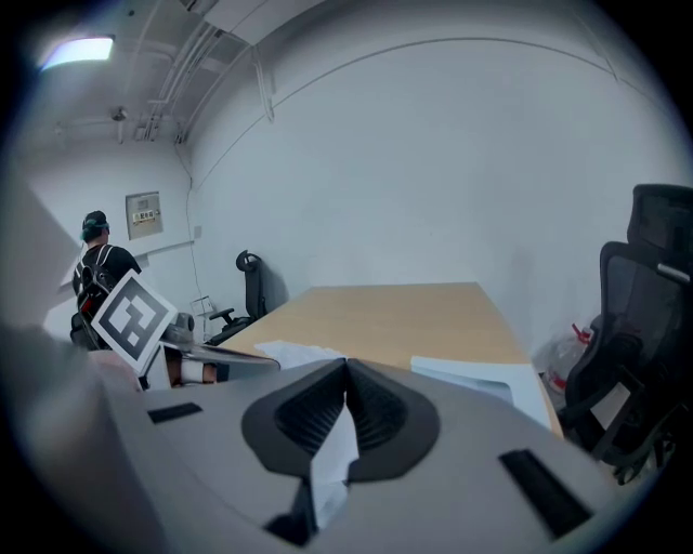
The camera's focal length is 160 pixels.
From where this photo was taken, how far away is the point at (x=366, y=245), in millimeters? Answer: Depth: 881 millimeters.
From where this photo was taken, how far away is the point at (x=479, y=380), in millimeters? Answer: Depth: 214 millimeters.
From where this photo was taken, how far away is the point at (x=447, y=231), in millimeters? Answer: Depth: 692 millimeters.
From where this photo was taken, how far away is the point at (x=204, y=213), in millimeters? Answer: Depth: 1491 millimeters.
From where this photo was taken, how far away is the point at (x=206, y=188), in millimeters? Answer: Depth: 1354 millimeters.
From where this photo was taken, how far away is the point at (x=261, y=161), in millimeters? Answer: Depth: 974 millimeters.
